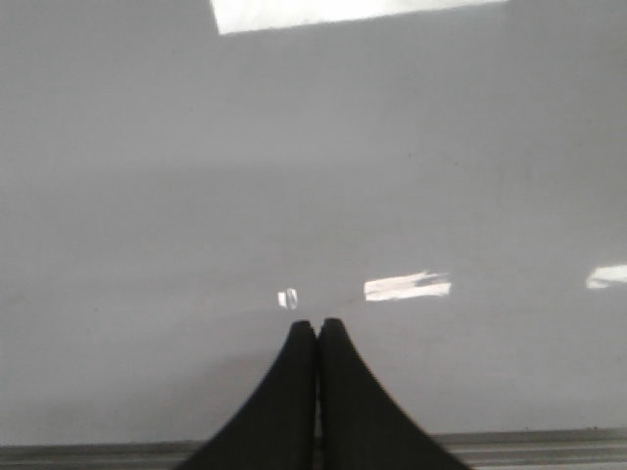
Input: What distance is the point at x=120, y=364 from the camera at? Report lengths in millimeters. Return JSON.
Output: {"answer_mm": 190}
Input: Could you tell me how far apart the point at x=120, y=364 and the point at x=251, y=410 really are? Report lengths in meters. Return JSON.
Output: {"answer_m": 0.134}
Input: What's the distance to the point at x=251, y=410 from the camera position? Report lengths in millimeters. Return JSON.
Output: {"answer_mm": 77}
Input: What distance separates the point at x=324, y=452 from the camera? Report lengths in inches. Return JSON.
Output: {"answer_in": 3.3}
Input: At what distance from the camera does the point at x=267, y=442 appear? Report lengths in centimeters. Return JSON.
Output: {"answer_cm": 6.8}
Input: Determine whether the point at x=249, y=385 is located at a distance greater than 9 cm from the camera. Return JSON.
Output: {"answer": true}
